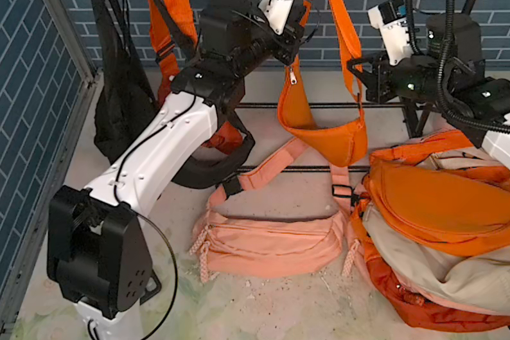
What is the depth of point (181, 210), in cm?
98.9
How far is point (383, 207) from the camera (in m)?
0.845
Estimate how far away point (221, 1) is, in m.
0.627
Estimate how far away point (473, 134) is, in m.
0.585
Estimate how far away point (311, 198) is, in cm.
99.5
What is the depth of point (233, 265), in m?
0.860
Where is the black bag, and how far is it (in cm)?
(129, 92), 87.5 cm
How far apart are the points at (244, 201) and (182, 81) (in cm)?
43.9
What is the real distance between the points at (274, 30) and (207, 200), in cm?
40.0
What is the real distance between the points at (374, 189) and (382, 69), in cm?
29.0
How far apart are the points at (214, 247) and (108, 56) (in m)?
0.386
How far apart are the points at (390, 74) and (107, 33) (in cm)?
44.9
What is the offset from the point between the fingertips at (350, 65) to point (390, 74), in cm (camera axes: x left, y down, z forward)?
-5.0, 2.1, -8.7
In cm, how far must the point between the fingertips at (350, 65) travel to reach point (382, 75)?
10.7
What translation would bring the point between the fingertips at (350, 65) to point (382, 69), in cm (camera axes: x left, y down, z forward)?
-3.5, 1.6, -10.1
